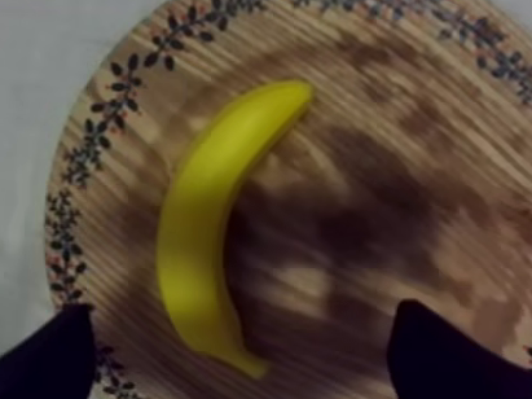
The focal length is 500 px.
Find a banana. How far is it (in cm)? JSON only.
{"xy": [210, 228], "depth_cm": 27.0}
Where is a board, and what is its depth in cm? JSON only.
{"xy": [417, 158], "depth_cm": 26.3}
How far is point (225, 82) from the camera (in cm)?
28.1
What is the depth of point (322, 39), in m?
0.27
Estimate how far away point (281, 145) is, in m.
0.28
